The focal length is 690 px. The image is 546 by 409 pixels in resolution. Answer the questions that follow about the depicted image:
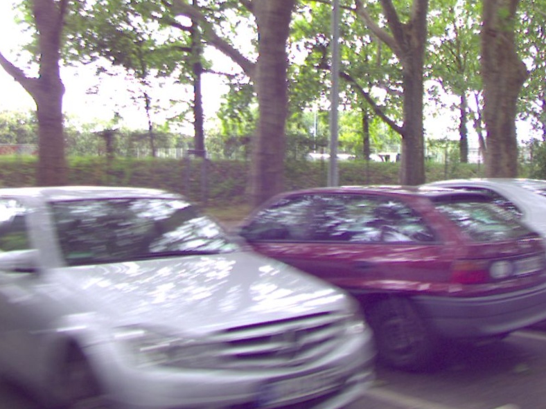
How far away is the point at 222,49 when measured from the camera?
2054 centimetres

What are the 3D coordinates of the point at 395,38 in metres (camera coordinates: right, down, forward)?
(4.39, -5.76, 24.68)

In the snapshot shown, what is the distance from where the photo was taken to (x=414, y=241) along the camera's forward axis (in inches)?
212

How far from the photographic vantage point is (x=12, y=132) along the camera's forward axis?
15.6 m

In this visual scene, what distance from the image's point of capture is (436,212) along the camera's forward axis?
538 cm

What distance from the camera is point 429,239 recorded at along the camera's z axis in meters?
5.33

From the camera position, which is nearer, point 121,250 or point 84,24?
point 121,250

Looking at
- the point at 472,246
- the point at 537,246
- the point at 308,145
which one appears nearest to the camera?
the point at 472,246

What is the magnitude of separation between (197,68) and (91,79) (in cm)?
686

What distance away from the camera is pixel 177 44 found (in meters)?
32.1

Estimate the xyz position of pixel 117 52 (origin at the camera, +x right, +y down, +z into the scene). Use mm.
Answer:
(-6360, -5979, 27473)

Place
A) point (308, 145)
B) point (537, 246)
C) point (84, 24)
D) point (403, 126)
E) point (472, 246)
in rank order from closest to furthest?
point (472, 246) < point (537, 246) < point (308, 145) < point (403, 126) < point (84, 24)

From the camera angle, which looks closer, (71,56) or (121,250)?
(121,250)

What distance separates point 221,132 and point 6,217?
15.2 m

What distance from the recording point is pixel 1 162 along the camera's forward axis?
19695mm

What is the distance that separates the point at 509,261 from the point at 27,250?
360 centimetres

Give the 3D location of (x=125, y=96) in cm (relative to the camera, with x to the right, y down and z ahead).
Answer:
(-598, -422, 2737)

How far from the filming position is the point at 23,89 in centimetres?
1496

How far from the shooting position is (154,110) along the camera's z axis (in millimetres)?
28261

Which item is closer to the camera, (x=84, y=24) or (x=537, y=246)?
(x=537, y=246)

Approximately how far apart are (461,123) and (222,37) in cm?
2705

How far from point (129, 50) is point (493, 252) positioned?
24659mm

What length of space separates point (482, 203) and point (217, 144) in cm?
1430
